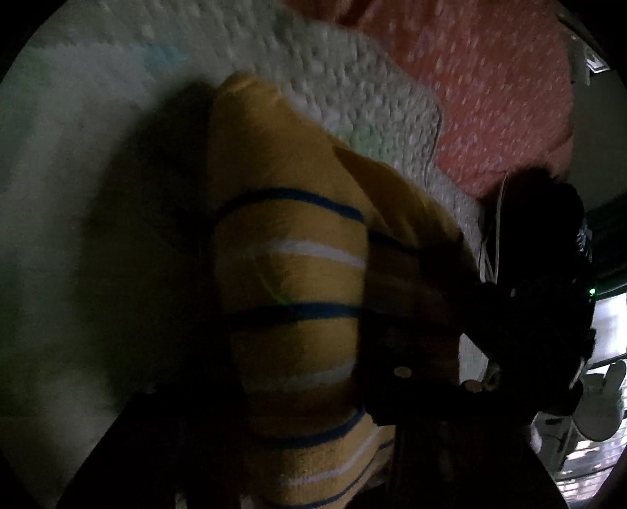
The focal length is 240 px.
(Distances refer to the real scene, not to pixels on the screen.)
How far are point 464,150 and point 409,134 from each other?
0.607ft

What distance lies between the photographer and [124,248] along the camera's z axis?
0.343 ft

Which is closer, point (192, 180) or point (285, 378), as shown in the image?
point (285, 378)

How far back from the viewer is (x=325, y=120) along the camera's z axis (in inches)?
9.27

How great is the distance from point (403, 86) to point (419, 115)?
0.055 metres

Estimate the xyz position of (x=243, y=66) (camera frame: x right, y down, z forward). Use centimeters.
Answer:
(-6.6, -18.7, 16.5)

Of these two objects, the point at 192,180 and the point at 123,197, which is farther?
the point at 192,180

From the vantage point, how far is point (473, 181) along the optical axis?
461mm

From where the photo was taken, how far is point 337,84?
0.206 meters

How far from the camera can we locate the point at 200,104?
0.141m

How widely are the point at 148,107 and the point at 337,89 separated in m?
0.189

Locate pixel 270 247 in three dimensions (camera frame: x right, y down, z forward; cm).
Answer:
(-1.3, -0.5, 7.7)

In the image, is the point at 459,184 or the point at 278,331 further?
the point at 459,184

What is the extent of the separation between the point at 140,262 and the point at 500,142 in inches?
23.69

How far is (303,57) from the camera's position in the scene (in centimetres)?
17.4

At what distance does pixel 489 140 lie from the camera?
0.342 metres

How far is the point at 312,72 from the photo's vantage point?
19.0 centimetres
